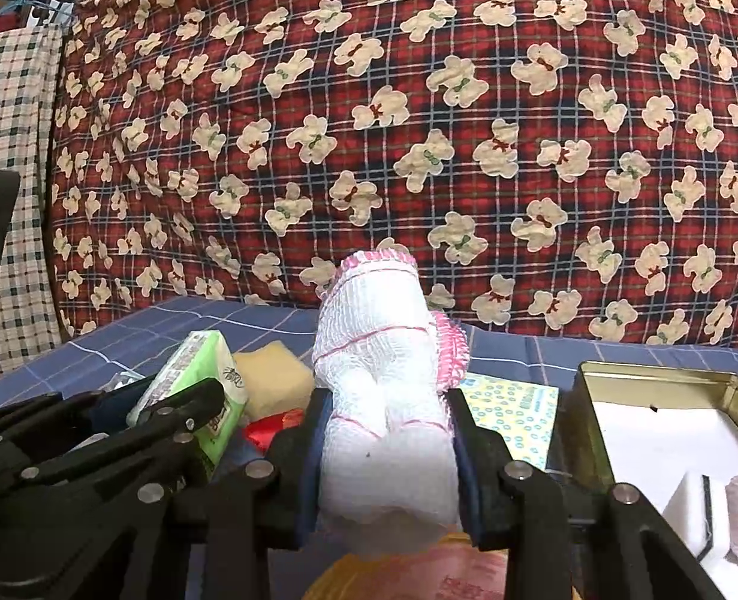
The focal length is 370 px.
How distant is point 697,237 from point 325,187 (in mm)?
544

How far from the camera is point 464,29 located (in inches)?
14.58

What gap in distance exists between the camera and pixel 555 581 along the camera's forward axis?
0.042 meters

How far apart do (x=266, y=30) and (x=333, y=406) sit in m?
0.592

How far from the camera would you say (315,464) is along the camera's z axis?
0.086 m

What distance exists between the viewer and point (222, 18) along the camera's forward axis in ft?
1.530

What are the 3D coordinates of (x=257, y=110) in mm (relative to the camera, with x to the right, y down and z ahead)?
(-167, -279, 476)

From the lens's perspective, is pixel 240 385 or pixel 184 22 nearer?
pixel 240 385

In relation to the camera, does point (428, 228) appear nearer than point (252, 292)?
Yes

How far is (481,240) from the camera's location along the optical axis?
45.8cm

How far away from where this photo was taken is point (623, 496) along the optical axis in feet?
0.194

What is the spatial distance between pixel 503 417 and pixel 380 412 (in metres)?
0.139

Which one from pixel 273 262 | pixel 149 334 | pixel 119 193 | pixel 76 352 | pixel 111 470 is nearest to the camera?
pixel 111 470

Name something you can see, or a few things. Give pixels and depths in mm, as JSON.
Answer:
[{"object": "open gold tin", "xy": [651, 377], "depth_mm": 261}]

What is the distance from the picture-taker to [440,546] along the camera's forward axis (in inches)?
4.82

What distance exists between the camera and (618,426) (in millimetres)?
250

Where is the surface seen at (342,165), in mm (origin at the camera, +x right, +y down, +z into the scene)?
(-37, -178, 465)

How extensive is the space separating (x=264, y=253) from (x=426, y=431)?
505mm
